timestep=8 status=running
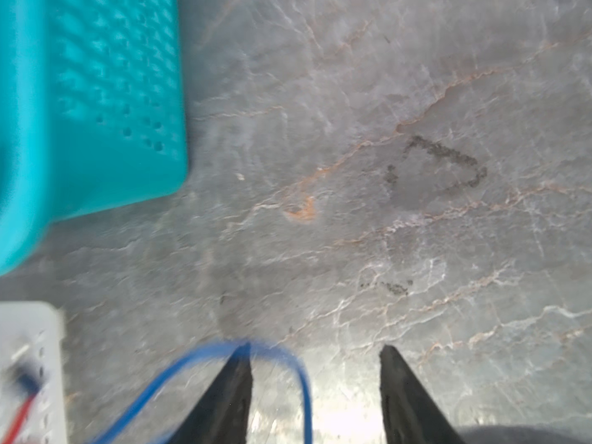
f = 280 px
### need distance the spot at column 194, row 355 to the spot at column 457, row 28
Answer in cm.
around 24.0 cm

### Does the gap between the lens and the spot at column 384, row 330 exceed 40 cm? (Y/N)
N

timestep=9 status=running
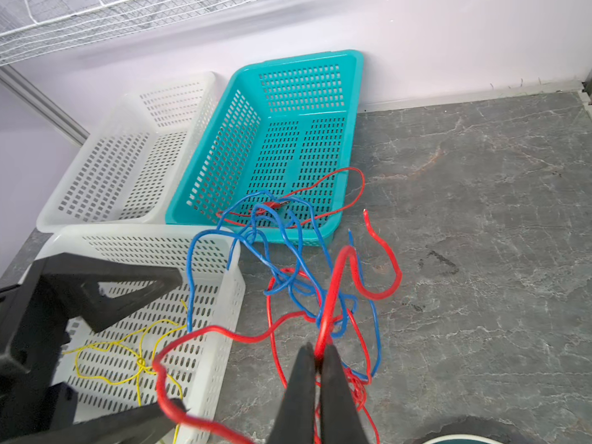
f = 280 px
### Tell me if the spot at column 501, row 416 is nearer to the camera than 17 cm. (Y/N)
N

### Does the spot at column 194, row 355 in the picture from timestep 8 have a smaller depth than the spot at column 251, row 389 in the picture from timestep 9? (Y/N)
Y

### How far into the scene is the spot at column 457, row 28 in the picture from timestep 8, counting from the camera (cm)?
around 13.7 cm

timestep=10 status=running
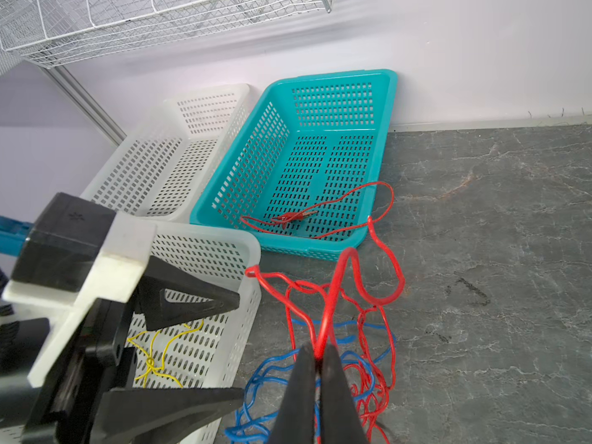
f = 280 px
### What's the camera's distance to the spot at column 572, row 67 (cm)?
around 39.8 cm

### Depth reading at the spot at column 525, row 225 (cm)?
around 36.5 cm

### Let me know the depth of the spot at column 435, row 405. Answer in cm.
around 30.3 cm

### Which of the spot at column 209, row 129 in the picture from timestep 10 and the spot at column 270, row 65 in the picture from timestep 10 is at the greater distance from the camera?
the spot at column 209, row 129 in the picture from timestep 10

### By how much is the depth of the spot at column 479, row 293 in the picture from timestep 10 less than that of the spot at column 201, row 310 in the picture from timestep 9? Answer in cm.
10.4 cm

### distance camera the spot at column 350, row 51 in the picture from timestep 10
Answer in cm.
around 48.9 cm

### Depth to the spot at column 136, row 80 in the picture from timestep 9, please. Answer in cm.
around 65.4 cm

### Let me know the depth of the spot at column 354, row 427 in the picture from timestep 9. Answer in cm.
around 6.4 cm

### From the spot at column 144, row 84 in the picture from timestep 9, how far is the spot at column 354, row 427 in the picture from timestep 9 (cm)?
around 77.2 cm

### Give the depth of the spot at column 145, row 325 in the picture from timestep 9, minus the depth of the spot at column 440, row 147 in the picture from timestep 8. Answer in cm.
32.6 cm

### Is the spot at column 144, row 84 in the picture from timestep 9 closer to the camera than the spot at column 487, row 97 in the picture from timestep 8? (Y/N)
N

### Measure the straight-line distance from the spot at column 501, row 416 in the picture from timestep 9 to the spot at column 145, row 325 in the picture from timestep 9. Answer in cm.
around 47.8 cm

